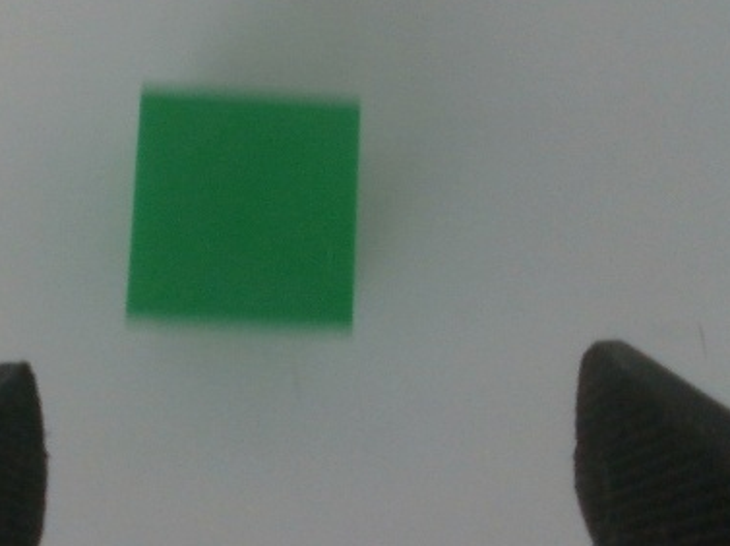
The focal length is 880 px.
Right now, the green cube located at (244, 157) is 3 in from the gripper tips.
